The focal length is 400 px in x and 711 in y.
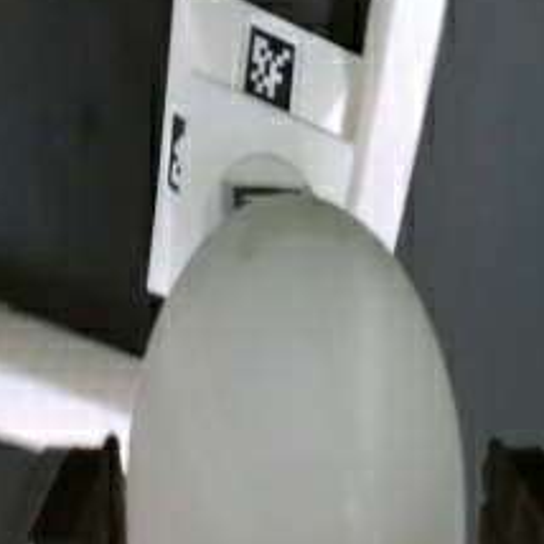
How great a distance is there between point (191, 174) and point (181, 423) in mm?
77

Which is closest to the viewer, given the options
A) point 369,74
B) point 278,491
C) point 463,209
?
point 278,491

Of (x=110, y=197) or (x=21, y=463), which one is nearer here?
(x=110, y=197)

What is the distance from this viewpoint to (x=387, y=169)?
16.7 cm

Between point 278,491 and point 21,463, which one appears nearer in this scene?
point 278,491

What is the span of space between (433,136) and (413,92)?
0.140 feet

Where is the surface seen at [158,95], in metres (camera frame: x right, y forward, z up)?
(-0.052, 0.186, 0.046)

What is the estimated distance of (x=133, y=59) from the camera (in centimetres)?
18.2

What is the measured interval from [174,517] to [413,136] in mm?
137

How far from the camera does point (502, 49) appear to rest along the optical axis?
192mm

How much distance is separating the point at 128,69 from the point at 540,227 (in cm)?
21.3

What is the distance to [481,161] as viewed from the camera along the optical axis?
20.2 cm

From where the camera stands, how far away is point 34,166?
18.9 cm

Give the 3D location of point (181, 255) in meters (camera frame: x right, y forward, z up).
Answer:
(-0.031, 0.136, 0.003)

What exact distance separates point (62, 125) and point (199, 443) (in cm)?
16.1

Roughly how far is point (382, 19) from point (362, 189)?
0.041m

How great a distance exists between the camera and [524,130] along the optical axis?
201mm

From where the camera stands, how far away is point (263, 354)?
0.060m

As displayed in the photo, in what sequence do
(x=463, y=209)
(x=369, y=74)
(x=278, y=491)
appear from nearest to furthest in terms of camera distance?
1. (x=278, y=491)
2. (x=369, y=74)
3. (x=463, y=209)

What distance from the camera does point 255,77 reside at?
0.553 feet

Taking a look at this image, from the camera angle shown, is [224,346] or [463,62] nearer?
[224,346]

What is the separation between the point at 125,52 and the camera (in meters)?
0.181

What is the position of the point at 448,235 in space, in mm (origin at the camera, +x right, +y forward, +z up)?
(92, 209, 11)
